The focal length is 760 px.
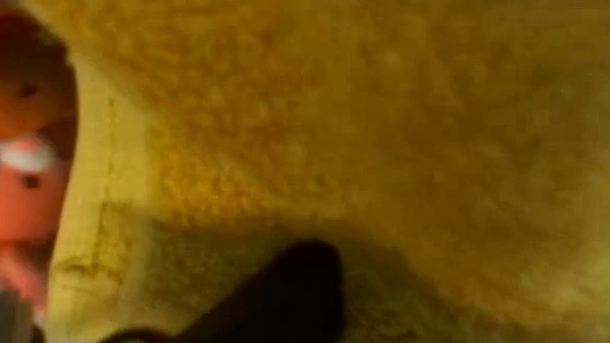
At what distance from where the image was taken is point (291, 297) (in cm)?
11.6

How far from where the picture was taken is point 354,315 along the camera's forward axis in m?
0.129

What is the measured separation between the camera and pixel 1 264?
242 millimetres

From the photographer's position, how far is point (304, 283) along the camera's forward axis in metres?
0.119

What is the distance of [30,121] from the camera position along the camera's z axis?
22.5 cm

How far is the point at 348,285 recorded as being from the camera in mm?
128
